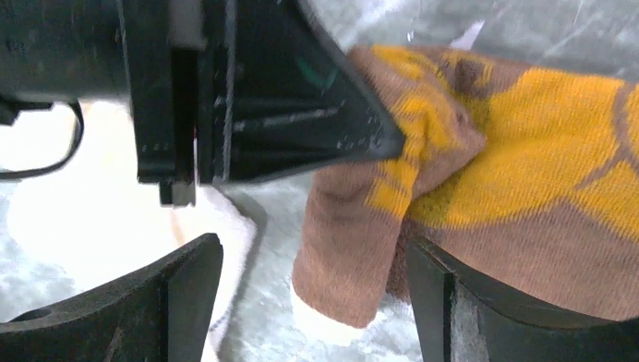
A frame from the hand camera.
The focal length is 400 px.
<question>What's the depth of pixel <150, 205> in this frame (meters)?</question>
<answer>0.263 meters</answer>
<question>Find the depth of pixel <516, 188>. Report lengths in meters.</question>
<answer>0.164 meters</answer>
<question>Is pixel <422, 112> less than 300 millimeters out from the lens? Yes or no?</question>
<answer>Yes</answer>
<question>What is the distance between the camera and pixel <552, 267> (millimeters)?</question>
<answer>161 millimeters</answer>
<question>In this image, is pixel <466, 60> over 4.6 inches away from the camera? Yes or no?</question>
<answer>Yes</answer>
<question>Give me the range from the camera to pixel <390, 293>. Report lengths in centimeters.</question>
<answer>21.2 centimeters</answer>
